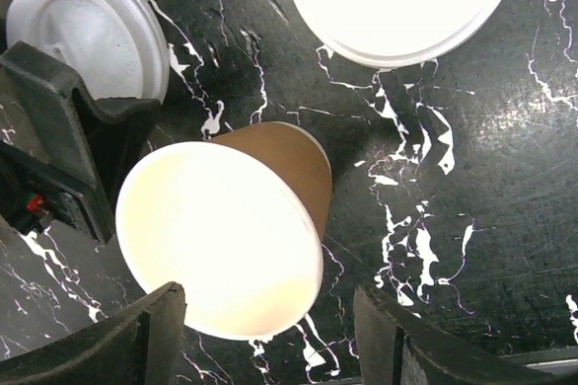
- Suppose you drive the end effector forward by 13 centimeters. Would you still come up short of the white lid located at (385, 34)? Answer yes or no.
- No.
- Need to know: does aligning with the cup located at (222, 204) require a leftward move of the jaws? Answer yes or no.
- Yes.
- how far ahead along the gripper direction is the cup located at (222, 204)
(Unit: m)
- 0.038 meters.
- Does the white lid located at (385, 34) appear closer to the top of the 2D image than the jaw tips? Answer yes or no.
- Yes.
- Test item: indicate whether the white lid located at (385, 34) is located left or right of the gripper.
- Right.
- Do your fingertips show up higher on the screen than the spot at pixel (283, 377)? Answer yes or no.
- Yes.
